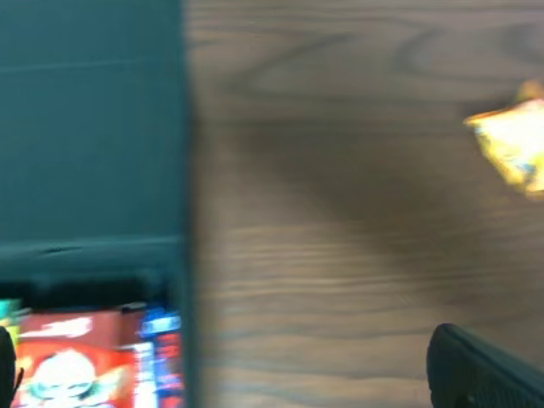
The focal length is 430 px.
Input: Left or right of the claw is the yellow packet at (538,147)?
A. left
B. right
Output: B
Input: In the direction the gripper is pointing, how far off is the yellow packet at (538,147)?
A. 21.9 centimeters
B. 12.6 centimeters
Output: A
